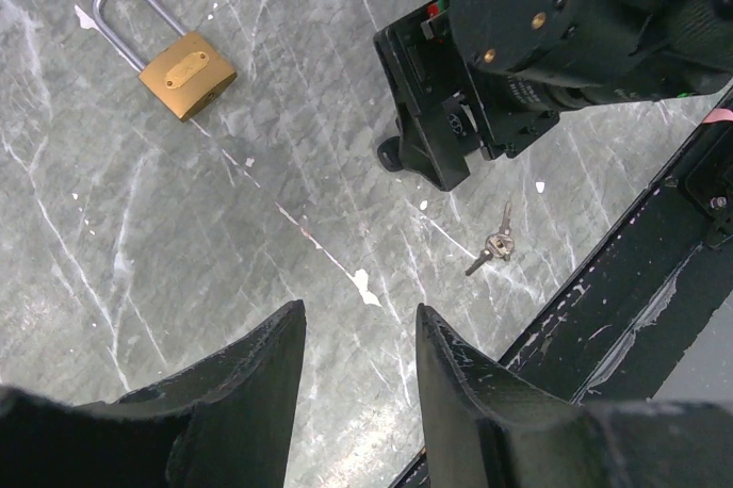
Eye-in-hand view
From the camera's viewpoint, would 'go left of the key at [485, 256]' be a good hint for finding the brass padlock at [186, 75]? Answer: Yes.
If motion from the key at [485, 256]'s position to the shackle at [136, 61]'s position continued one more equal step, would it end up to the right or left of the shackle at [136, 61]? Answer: Left.
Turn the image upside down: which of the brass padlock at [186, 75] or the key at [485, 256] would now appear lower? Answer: The brass padlock.
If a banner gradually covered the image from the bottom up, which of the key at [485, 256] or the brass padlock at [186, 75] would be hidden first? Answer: The key.
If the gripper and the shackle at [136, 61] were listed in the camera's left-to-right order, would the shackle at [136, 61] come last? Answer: No.
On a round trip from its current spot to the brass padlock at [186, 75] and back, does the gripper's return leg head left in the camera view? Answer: No.
